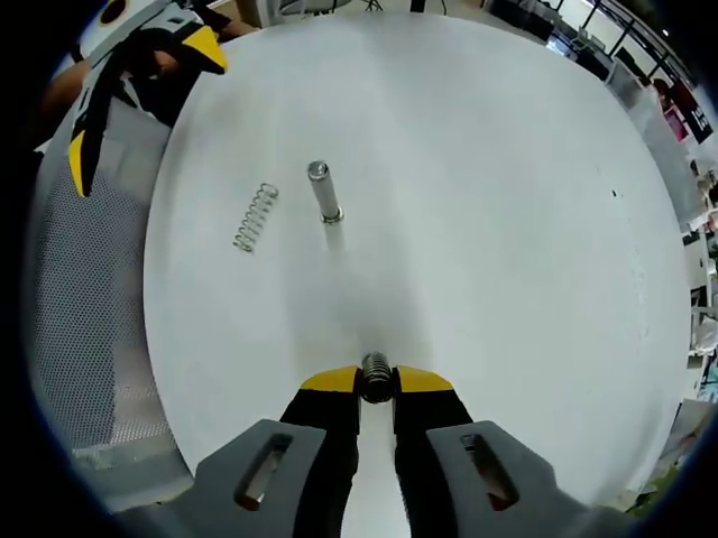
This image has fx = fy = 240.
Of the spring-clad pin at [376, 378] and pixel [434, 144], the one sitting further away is pixel [434, 144].
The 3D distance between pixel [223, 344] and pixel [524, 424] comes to 24.5cm.
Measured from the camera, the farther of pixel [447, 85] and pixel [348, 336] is pixel [447, 85].
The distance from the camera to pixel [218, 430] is 12.7cm.
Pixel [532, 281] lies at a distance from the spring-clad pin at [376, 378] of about 14.4cm.
